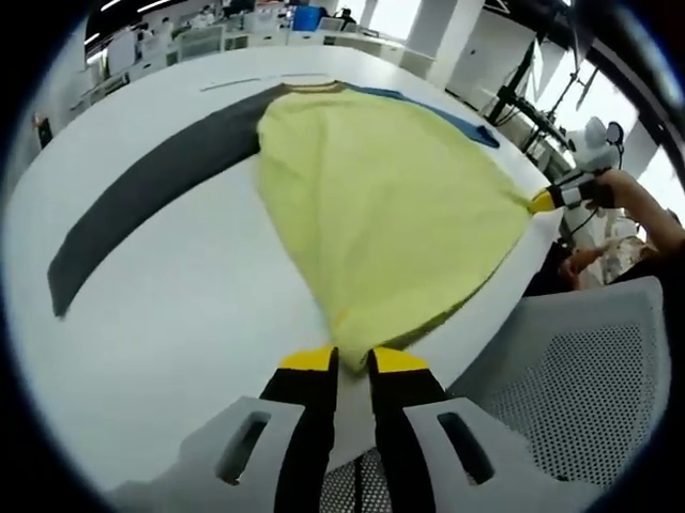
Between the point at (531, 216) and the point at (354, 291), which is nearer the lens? The point at (354, 291)
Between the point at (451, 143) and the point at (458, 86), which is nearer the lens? The point at (451, 143)
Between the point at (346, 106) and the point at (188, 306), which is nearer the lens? The point at (188, 306)
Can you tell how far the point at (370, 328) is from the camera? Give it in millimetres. 142 mm
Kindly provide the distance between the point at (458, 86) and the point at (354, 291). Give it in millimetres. 5394 mm
